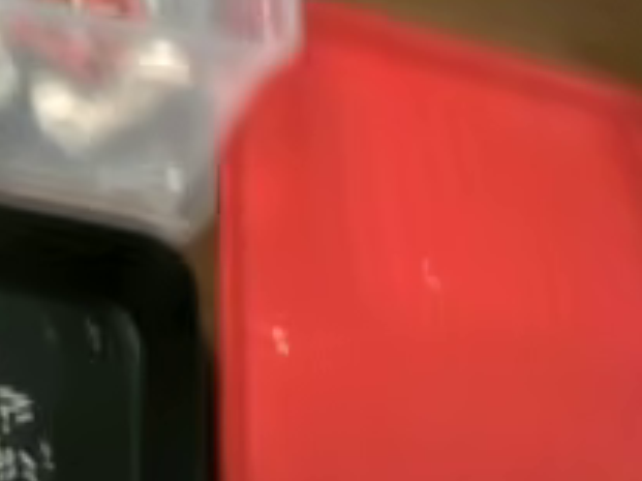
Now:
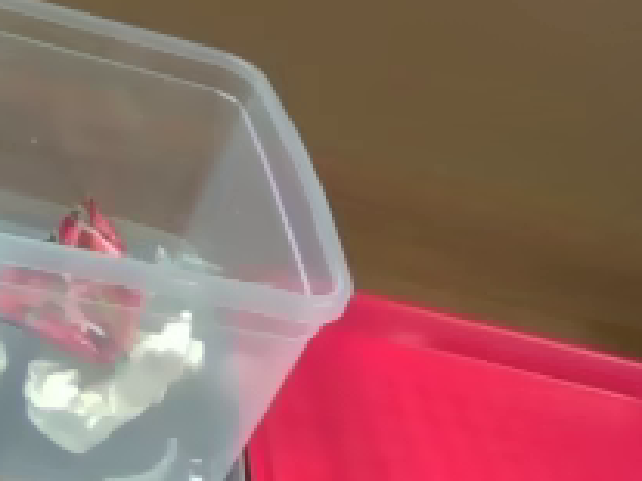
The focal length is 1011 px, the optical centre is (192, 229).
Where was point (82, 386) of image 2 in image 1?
[80, 101]
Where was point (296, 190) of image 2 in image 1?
out of view
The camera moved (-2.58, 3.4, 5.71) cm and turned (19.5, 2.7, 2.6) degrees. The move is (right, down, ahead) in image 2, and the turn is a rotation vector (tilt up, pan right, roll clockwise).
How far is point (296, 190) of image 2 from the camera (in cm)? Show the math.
Match in image 1: out of view, so can't triangulate
Depth by eye: about 34.7 cm
